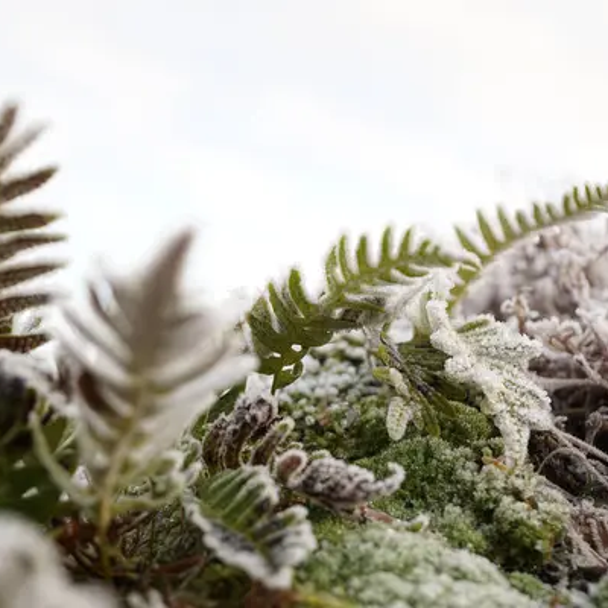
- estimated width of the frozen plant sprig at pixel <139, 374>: 5.4 cm
